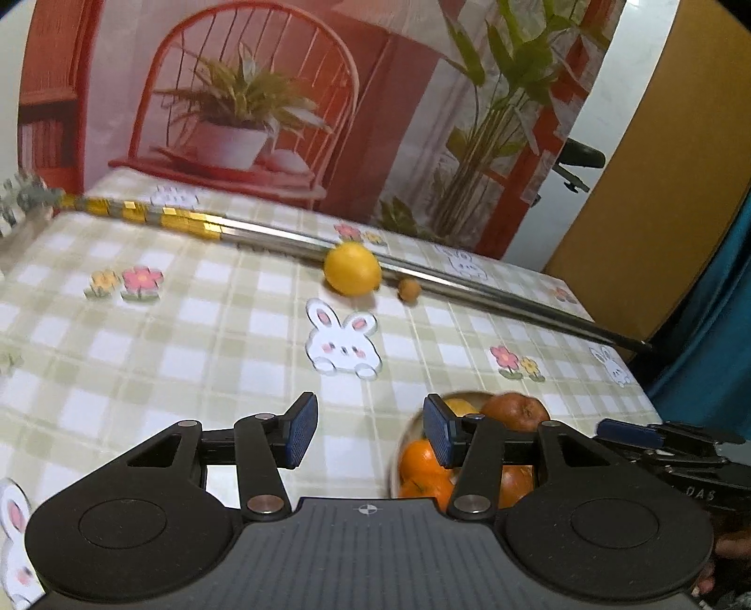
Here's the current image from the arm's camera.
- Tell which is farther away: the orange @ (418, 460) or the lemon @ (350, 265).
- Looks like the lemon.
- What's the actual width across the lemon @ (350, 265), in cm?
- Roughly 6cm.
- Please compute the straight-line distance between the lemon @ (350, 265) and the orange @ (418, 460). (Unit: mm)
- I get 206mm.
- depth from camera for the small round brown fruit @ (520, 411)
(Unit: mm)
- It's roughly 248mm from the lens.
